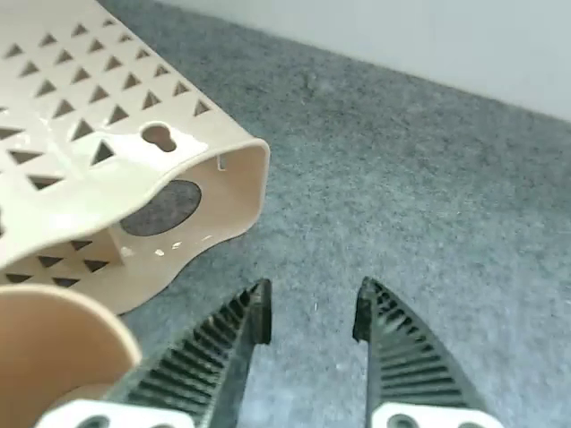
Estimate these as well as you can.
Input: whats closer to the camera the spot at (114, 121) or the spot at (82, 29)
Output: Between the spot at (114, 121) and the spot at (82, 29), the one closer to the camera is the spot at (114, 121).
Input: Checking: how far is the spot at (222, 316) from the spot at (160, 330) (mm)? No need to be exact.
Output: From the spot at (222, 316) to the spot at (160, 330) it is 105 mm.
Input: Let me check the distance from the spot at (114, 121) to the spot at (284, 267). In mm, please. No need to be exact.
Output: The vector from the spot at (114, 121) to the spot at (284, 267) has a length of 112 mm.
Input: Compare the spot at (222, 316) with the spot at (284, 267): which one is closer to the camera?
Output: Of the spot at (222, 316) and the spot at (284, 267), the lower depth value goes to the spot at (222, 316).
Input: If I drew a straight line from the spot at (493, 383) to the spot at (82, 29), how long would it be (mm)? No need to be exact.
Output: The real-world distance between the spot at (493, 383) and the spot at (82, 29) is approximately 272 mm.
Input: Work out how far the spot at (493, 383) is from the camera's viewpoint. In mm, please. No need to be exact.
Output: From where the picture was taken, the spot at (493, 383) is about 203 mm away.
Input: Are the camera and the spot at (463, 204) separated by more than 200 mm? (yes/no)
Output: Yes.
